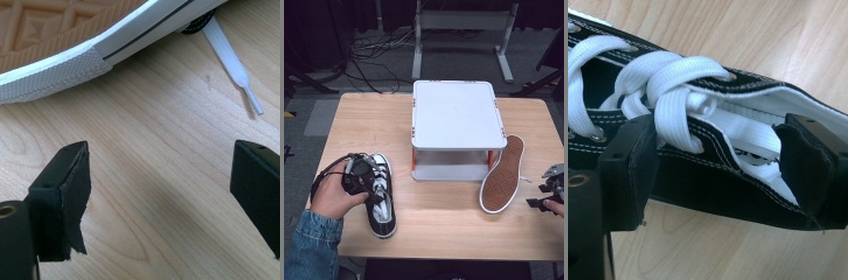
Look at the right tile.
What's the range from the camera to the surface at (686, 53), in inches? A rough figure will do. Write numbers in words.
Answer: seven inches
What's the range from the camera to the shoe located at (631, 88), in inches? A rough figure will do. Write numbers in words.
Answer: four inches
What's the range from the camera to the surface at (720, 136), in inches? A rough figure will do. Write numbers in words.
Answer: four inches
What's the range from the camera to the surface at (613, 161), in inches? A rough figure will do. Write numbers in words.
Answer: three inches
What's the range from the camera to the surface at (610, 196), in inches? A rough figure will do. Write numbers in words.
Answer: three inches
